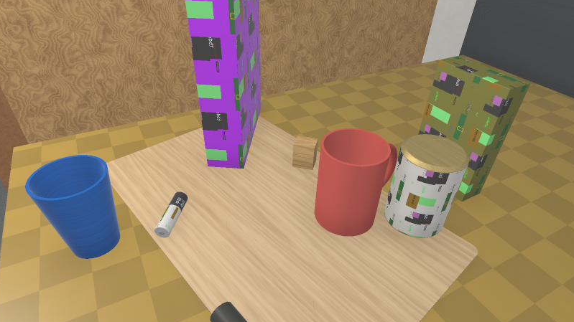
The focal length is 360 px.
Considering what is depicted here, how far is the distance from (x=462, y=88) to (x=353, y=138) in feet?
0.500

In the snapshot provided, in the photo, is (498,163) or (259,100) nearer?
(498,163)

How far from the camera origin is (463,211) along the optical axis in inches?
19.01

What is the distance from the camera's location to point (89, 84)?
724 millimetres

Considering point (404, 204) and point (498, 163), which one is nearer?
point (404, 204)

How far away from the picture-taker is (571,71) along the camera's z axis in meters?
0.777

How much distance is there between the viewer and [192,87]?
0.831 m

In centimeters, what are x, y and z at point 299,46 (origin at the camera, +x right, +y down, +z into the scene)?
(3.1, -29.0, 90.9)

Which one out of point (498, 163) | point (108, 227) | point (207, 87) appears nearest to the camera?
point (108, 227)

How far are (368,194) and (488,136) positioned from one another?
0.172m

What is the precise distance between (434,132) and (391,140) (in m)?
0.121

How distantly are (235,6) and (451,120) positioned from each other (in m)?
0.313

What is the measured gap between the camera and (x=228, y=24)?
42.0cm

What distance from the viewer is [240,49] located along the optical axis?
0.460m

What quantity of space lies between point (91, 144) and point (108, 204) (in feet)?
0.840

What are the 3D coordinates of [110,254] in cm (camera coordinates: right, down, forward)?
(-20.3, 10.8, 41.0)

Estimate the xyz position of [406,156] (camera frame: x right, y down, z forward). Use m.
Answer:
(0.133, -0.005, 0.394)

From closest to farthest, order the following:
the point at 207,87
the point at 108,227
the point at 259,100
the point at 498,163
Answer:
the point at 108,227, the point at 207,87, the point at 498,163, the point at 259,100

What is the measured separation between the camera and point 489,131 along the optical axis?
43.2 centimetres

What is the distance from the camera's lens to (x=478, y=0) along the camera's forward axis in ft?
3.017

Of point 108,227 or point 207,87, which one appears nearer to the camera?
point 108,227

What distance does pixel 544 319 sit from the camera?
357 millimetres

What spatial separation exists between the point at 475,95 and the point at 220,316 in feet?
1.262
